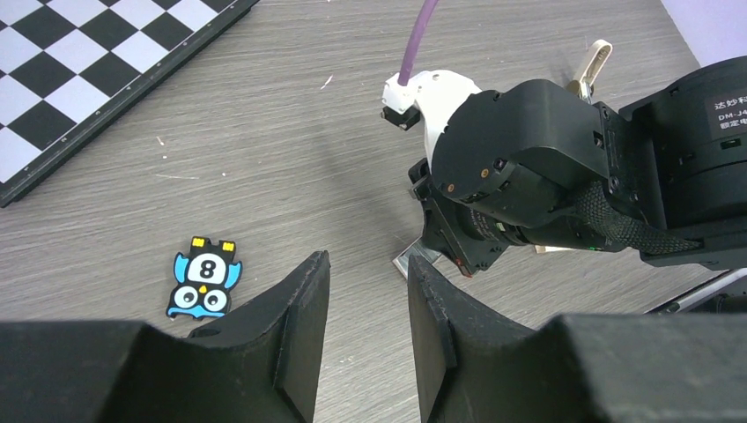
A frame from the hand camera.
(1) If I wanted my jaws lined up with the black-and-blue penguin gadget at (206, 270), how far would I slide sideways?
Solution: 13.8 cm left
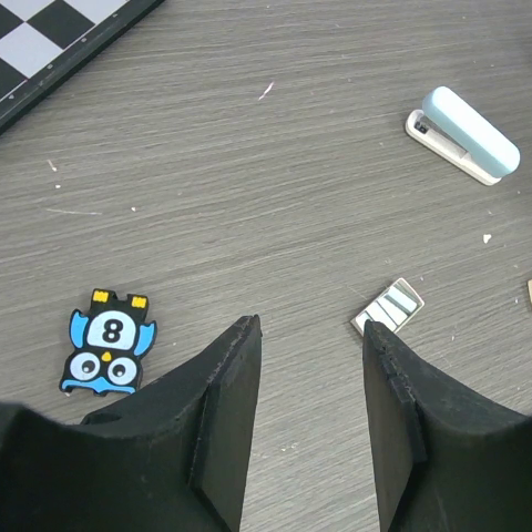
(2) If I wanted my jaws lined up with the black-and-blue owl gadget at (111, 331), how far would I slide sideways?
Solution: 13.4 cm left
